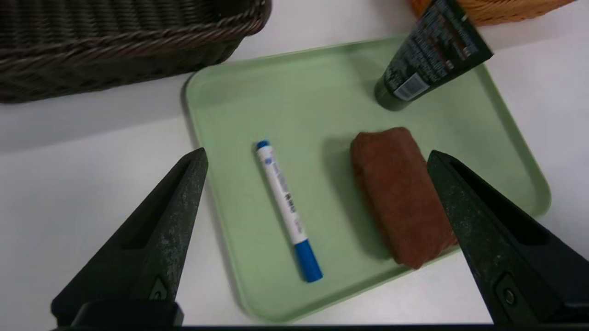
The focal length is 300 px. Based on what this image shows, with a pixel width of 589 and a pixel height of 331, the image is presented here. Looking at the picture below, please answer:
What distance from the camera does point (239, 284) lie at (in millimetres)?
265

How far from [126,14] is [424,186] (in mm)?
358

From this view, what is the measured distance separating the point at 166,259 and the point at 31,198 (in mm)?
269

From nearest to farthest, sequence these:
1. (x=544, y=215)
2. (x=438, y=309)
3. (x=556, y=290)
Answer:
1. (x=556, y=290)
2. (x=438, y=309)
3. (x=544, y=215)

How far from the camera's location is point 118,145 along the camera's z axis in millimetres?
290

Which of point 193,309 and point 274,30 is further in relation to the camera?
point 274,30

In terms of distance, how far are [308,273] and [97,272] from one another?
228 millimetres

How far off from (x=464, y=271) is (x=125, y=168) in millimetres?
366

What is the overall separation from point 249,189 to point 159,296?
0.22 m

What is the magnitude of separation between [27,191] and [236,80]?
0.22 m

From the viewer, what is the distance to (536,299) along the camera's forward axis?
6.8 centimetres

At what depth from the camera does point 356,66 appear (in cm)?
36.9

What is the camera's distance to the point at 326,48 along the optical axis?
0.36m

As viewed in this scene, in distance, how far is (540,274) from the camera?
0.07 metres

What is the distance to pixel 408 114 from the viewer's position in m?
0.36

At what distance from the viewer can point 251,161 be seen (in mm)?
308

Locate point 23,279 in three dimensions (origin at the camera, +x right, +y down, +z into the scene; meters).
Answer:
(-0.224, 0.093, 0.244)

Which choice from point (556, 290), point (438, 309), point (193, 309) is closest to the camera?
point (556, 290)

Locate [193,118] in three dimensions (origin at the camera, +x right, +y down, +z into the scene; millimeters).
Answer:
(-103, -50, 302)

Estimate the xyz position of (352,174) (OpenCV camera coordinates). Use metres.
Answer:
(0.064, 0.008, 0.324)

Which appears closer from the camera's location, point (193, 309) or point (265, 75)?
point (193, 309)

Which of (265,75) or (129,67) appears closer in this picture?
(129,67)

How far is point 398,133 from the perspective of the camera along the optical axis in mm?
297
